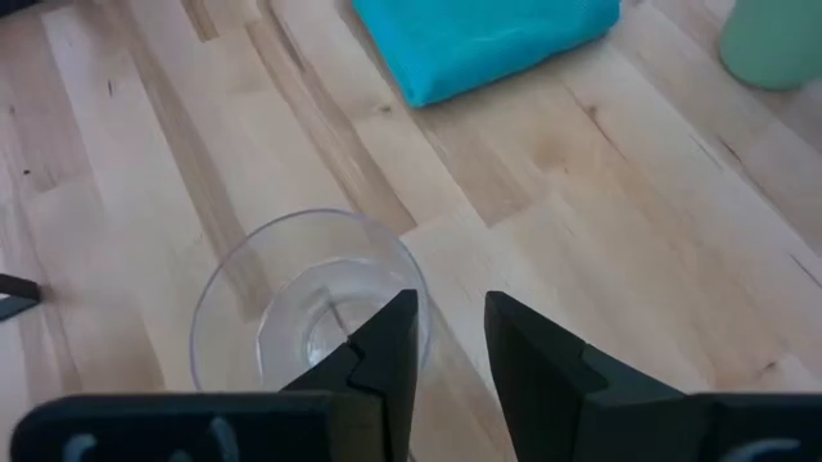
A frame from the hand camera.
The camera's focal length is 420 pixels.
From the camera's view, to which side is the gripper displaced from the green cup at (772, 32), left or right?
left
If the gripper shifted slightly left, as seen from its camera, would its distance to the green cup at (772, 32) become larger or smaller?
larger
